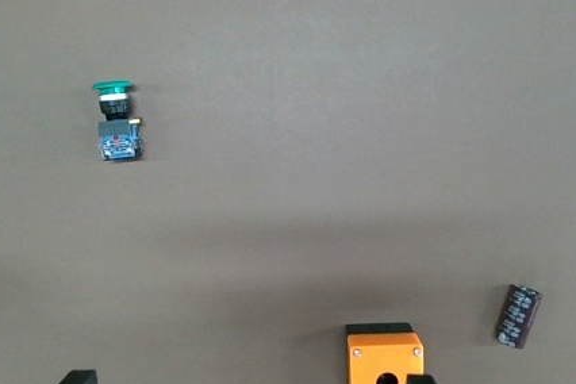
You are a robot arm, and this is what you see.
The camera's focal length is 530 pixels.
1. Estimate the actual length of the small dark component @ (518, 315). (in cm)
6.4 centimetres or so.
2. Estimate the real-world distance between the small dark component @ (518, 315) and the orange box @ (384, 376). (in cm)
About 15.6 centimetres, straight-line.
